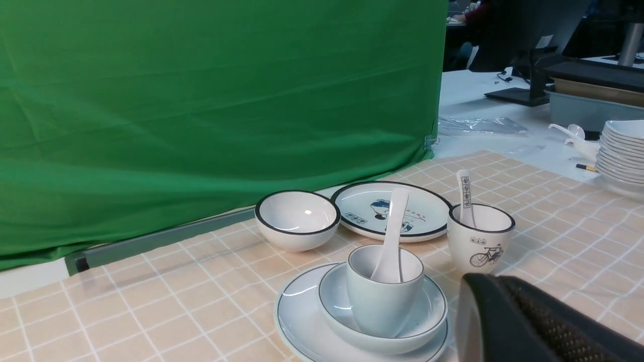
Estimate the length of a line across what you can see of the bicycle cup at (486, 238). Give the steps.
Actual size ≈ 7.1 cm
Endpoints: (448, 238), (510, 238)
Size in pixels = 510 − 448 = 62 px
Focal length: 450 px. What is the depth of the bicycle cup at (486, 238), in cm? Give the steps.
Depth = focal length × actual size ÷ size in pixels = 450 × 7.1 ÷ 62 = 51.5 cm
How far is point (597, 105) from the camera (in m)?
1.148
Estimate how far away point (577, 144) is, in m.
1.050
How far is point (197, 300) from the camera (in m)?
0.509
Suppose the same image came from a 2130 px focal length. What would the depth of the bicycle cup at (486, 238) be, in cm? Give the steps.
Depth = focal length × actual size ÷ size in pixels = 2130 × 7.1 ÷ 62 = 243.9 cm
